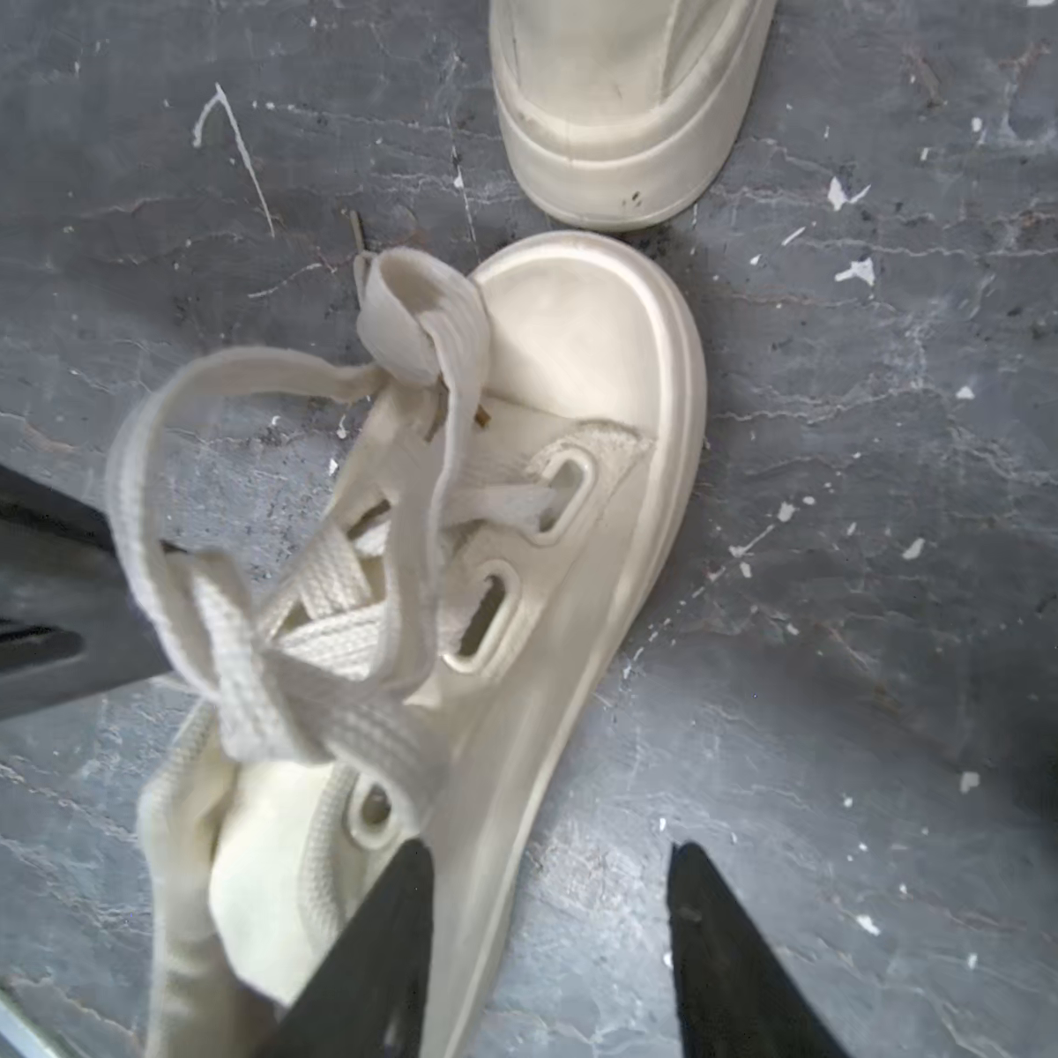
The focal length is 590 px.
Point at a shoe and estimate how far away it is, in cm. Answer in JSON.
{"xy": [621, 78], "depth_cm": 14.8}
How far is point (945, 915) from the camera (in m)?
0.165
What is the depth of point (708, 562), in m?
0.186
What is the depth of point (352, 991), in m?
0.063
